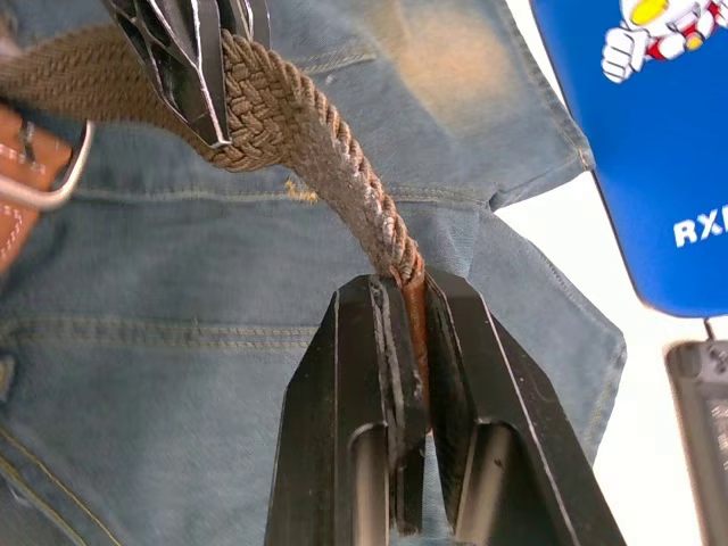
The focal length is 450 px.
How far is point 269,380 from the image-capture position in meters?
0.21

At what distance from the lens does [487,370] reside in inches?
2.56

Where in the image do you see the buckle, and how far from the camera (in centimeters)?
(46, 183), 16.1 centimeters

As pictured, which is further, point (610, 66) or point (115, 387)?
point (610, 66)

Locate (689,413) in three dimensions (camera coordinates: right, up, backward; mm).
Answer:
(281, -125, -380)

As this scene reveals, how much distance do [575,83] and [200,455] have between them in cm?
44.1

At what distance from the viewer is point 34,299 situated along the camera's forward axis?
0.17 m

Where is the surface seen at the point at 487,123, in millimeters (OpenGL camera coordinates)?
(99, 117, -358)

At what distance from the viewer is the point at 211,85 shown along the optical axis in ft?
0.34

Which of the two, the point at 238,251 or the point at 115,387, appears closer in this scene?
the point at 115,387

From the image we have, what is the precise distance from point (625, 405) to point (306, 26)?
0.37m

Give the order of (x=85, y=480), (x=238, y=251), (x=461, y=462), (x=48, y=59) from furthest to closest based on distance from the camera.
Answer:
1. (x=238, y=251)
2. (x=85, y=480)
3. (x=48, y=59)
4. (x=461, y=462)

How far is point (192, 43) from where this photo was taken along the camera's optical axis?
0.327 feet

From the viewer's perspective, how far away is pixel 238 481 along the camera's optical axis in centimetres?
19.2

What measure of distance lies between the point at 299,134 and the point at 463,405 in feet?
0.25

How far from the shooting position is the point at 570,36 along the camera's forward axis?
0.42m

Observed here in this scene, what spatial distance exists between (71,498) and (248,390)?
0.07 metres

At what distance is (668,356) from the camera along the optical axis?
40.4cm
